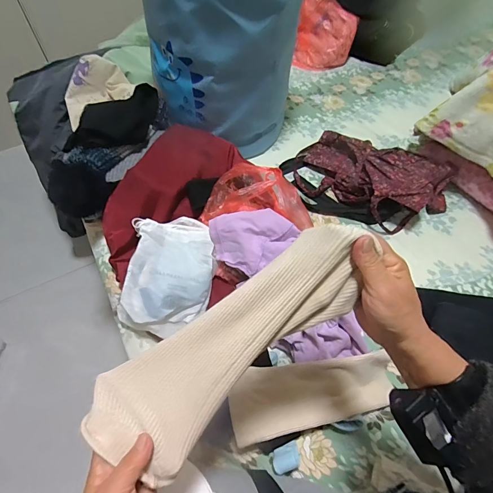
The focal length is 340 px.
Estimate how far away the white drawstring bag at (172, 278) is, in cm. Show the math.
Endpoints: (165, 223), (165, 338)
Real size ≈ 21.7 cm
Size in pixels = 338 − 223 = 115 px
Distance from the camera = focal length × real size ÷ size in pixels = 340 × 21.7 ÷ 115 = 64.2 cm
